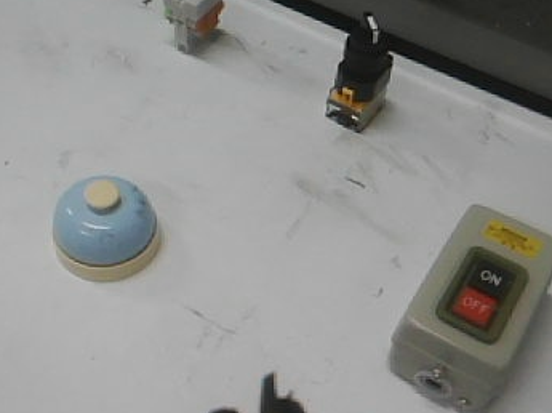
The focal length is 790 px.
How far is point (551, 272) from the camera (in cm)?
41.2
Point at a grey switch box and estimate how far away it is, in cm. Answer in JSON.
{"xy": [463, 327], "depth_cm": 38.6}
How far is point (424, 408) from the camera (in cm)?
41.8
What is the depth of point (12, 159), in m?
0.51
